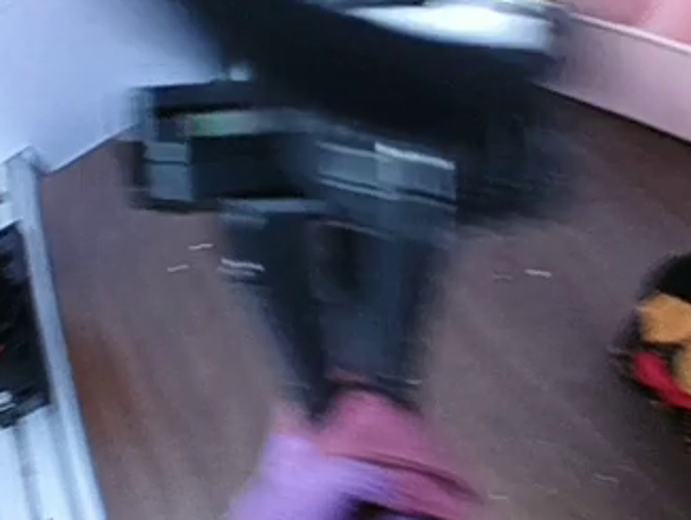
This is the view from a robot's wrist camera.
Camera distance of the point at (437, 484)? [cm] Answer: 14.5 centimetres
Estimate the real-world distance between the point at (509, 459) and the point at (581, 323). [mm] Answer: 86 millimetres
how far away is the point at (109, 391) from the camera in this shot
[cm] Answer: 44.5 centimetres
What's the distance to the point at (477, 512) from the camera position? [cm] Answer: 32.8 centimetres
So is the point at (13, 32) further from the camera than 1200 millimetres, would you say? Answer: Nope
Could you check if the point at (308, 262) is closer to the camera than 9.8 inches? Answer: Yep
